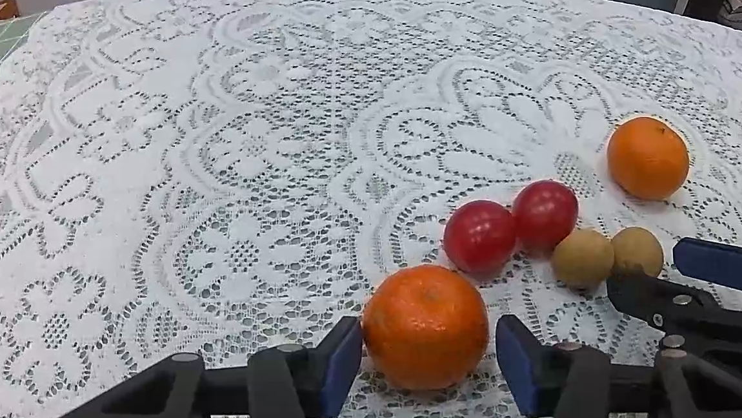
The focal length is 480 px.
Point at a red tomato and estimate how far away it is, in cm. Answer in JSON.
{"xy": [480, 231], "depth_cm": 19.5}
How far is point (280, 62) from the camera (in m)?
0.305
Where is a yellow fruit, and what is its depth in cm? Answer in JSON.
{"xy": [584, 258], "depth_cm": 19.6}
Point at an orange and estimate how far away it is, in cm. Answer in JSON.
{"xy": [426, 324], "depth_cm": 14.9}
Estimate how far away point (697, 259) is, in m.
0.191
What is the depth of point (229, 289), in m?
0.187
